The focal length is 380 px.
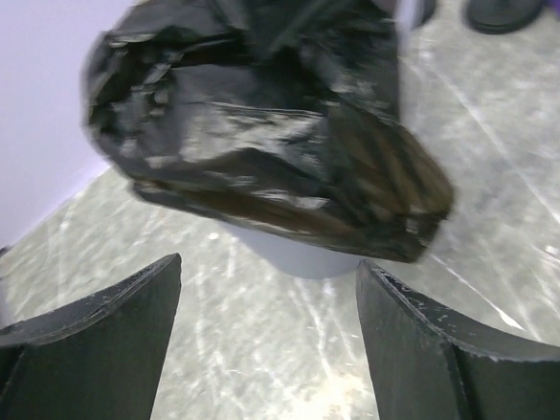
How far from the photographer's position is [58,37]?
542mm

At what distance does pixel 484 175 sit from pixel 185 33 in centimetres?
36.5

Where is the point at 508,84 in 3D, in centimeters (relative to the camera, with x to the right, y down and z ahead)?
(30.0, -16.4, 48.8)

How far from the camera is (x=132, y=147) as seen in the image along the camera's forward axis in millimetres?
234

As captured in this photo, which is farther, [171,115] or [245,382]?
[245,382]

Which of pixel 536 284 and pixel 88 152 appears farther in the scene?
pixel 88 152

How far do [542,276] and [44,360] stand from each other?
1.423ft

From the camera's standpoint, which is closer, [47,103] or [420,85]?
[420,85]

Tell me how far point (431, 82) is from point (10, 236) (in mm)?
745

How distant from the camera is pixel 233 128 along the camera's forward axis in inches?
8.13

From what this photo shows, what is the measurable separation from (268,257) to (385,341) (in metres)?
0.347

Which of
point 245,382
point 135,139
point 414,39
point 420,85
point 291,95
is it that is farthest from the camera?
point 414,39

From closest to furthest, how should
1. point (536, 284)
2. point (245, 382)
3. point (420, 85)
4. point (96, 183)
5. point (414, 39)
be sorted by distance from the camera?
point (536, 284)
point (245, 382)
point (420, 85)
point (414, 39)
point (96, 183)

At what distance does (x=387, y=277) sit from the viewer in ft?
0.386

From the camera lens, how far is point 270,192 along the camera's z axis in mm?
213

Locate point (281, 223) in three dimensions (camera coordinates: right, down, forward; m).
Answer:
(0.001, 0.008, 0.221)

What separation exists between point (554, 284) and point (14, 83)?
72.4cm

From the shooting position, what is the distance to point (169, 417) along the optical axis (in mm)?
422

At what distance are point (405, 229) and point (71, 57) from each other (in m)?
0.571

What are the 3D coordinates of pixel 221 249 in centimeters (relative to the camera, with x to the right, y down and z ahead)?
(-7.9, 5.4, 50.9)

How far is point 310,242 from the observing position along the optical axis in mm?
223

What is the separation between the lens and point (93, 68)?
0.867ft

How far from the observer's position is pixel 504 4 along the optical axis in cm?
53.5
